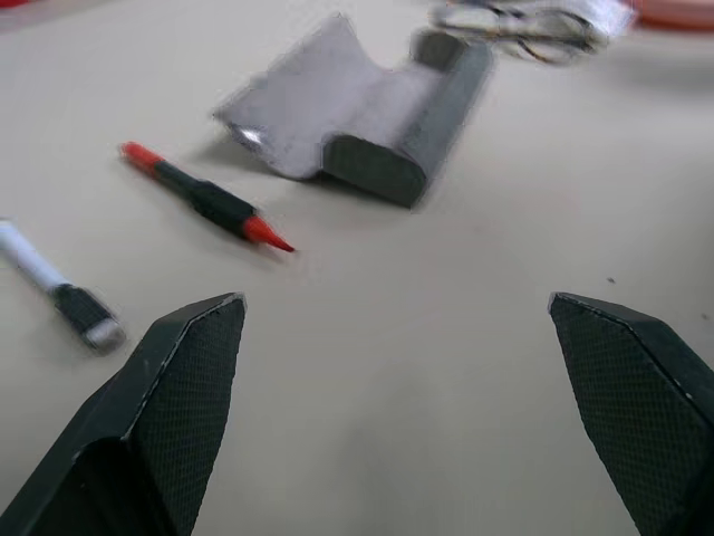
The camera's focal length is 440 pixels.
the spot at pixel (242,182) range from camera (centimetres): 23.6
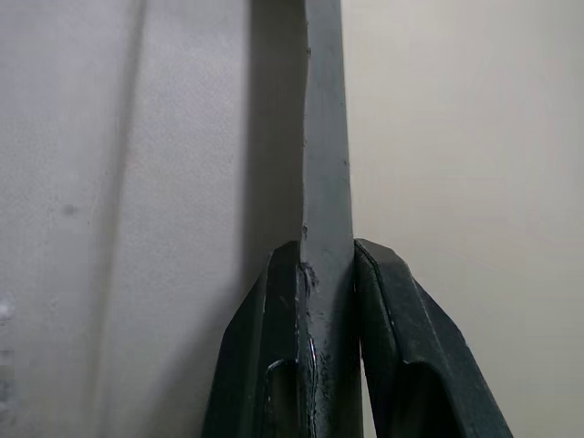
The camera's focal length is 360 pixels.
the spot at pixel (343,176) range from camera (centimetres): 9.1
